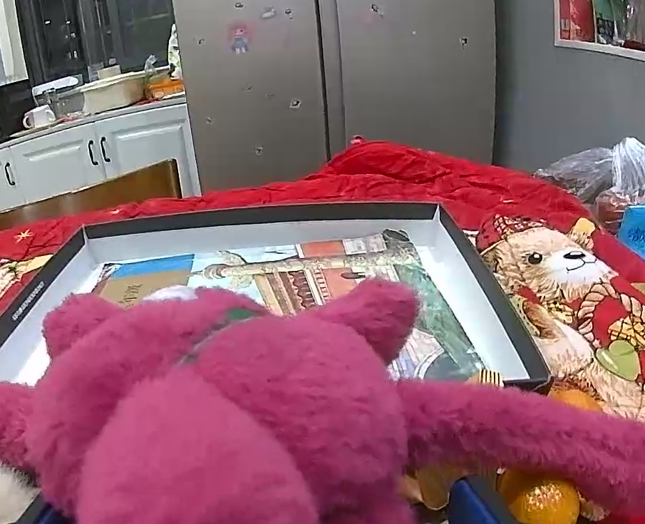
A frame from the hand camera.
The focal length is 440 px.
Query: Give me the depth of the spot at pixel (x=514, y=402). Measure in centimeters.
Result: 11.5 cm
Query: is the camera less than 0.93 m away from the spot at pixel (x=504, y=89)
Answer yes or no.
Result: no
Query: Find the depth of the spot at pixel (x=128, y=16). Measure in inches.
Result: 67.8 in
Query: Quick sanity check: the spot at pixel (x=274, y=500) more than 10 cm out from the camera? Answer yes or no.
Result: no
